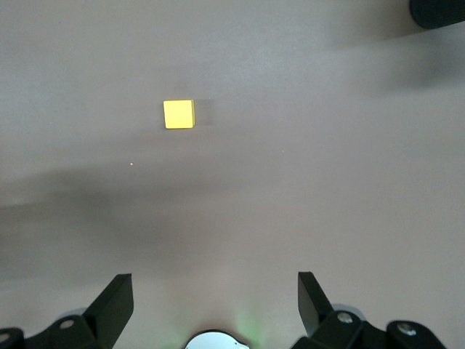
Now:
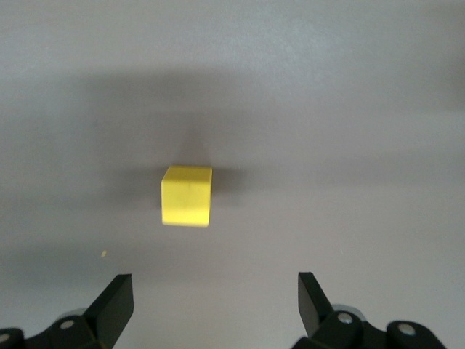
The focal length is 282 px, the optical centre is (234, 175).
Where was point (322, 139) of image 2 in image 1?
[256, 75]
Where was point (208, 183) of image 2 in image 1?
[190, 101]
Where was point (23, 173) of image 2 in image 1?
[82, 113]
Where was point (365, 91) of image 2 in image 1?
[277, 44]
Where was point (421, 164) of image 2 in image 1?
[321, 86]
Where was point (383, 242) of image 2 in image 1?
[309, 142]
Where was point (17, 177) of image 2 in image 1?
[78, 116]
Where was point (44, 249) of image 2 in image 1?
[94, 165]
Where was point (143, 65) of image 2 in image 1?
[149, 40]
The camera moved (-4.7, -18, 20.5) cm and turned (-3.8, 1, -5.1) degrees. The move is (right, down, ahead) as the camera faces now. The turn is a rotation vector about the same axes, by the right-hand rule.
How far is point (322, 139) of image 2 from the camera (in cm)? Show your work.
Same point in image 1: (256, 75)
Lens distortion: small
Corrected for the turn = (256, 75) rotated by (3.8, -1, 5.1) degrees = (261, 56)
Disparity in y = 56 - 139 = -83 px
Pixels from centre = 56 - 175 = -119 px
Depth = (focal length · move down - pixels from centre · move ahead) / disparity = (282 · (-18) - (-119) · 20.5) / (-83) = (-5076 - (-2439.5)) / (-83) = -2636.5 / (-83) = 31.8 cm
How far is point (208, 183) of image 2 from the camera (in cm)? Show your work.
Same point in image 1: (190, 101)
Lens distortion: small
Corrected for the turn = (190, 101) rotated by (3.8, -1, 5.1) degrees = (192, 76)
Disparity in y = 76 - 183 = -107 px
Pixels from centre = 76 - 175 = -99 px
Depth = (focal length · move down - pixels from centre · move ahead) / disparity = (282 · (-18) - (-99) · 20.5) / (-107) = (-5076 - (-2029.5)) / (-107) = -3046.5 / (-107) = 28.5 cm
